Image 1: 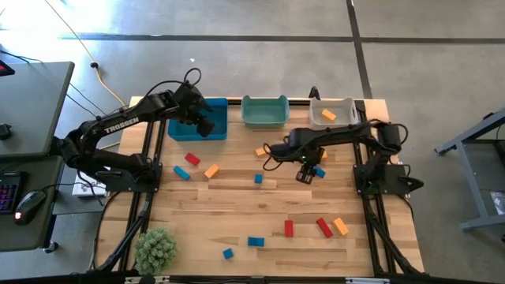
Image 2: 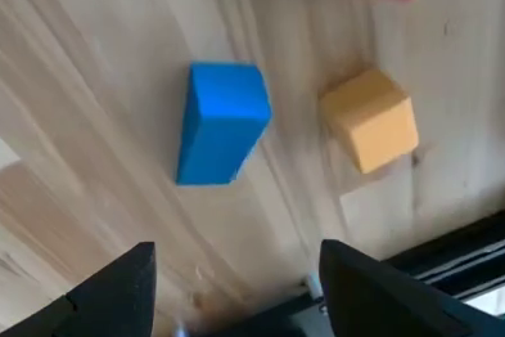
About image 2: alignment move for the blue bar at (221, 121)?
Just 3 millimeters left and 22 millimeters up.
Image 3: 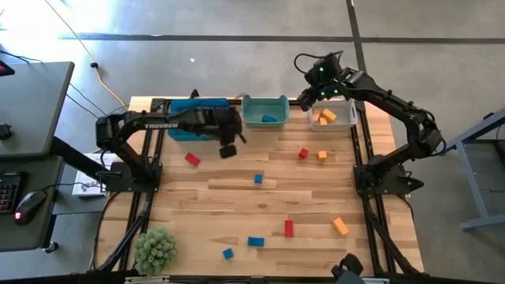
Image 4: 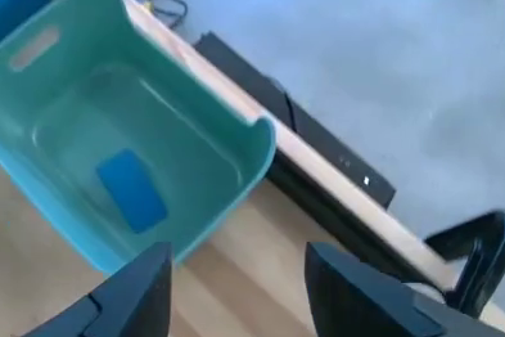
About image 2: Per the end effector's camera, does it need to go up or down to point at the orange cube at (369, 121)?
Direction: up.
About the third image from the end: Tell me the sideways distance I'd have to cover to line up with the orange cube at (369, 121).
60 millimeters right.
